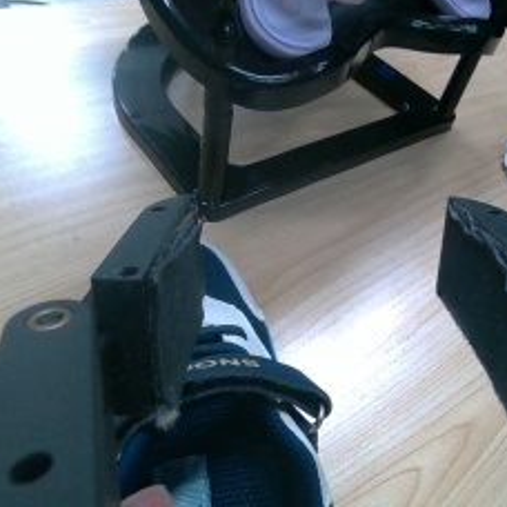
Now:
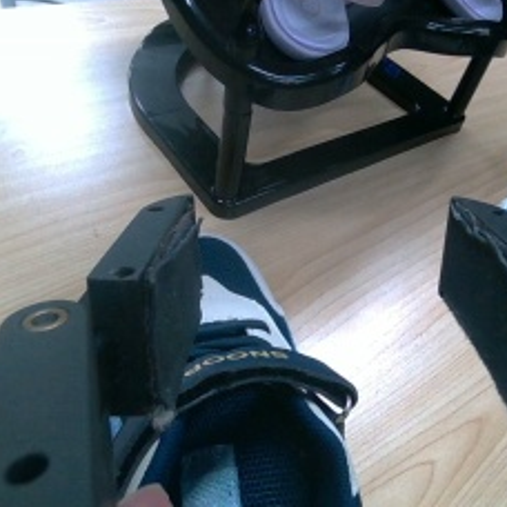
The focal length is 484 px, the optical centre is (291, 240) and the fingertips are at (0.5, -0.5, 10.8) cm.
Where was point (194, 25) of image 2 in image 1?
[171, 24]
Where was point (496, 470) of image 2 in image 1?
[484, 476]
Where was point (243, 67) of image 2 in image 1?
[222, 67]
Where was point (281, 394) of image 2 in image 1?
[252, 404]
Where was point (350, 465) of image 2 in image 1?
[322, 478]
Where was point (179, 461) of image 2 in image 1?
[149, 473]
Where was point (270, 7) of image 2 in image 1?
[249, 6]
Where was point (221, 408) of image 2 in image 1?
[192, 417]
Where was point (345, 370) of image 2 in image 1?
[326, 376]
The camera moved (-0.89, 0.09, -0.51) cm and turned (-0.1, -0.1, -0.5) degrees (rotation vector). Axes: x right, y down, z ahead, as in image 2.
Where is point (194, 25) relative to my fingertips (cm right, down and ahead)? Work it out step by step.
In image 1: (171, 24)
Lens distortion: small
Corrected for the turn = (171, 24) rotated by (0.1, 0.1, 0.5) degrees = (174, 22)
Shift in x = 174 - 194 = -20 px
Pixels from centre = 174 - 291 = -117 px
Depth = (focal length * move right - pixels from centre * move ahead) / shift = (484 * (-0.89) - (-117) * (-0.51)) / (-20) = (-430.76 - 59.67) / (-20) = -490.43 / (-20) = 24.5 cm
Right of the camera = (x - centre x) * depth / focal length = (194 - 291) * 24.5 / 484 = -4.9 cm
Down from the camera = (y - centre y) * depth / focal length = (25 - 240) * 24.5 / 484 = -10.9 cm
From the fingertips = (right, down, depth) - fingertips = (-4.9, -10.9, 24.5) - (0.5, -0.5, 10.8) = (-5.4, -10.4, 13.7) cm
Is that point where the fingertips would close? no
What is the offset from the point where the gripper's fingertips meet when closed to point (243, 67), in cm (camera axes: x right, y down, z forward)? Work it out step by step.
In image 1: (222, 67)
Lens distortion: small
Corrected for the turn = (222, 67) rotated by (0.1, 0.1, 0.5) degrees = (224, 65)
Shift in x = 224 - 243 = -19 px
Pixels from centre = 224 - 291 = -67 px
Depth = (focal length * move right - pixels from centre * move ahead) / shift = (484 * (-0.89) - (-67) * (-0.51)) / (-19) = (-430.76 - 34.17) / (-19) = -464.93 / (-19) = 24.5 cm
Right of the camera = (x - centre x) * depth / focal length = (243 - 291) * 24.5 / 484 = -2.4 cm
Down from the camera = (y - centre y) * depth / focal length = (67 - 240) * 24.5 / 484 = -8.8 cm
From the fingertips = (right, down, depth) - fingertips = (-2.4, -8.8, 24.5) - (0.5, -0.5, 10.8) = (-2.9, -8.3, 13.7) cm
Is that point where the fingertips would close? no
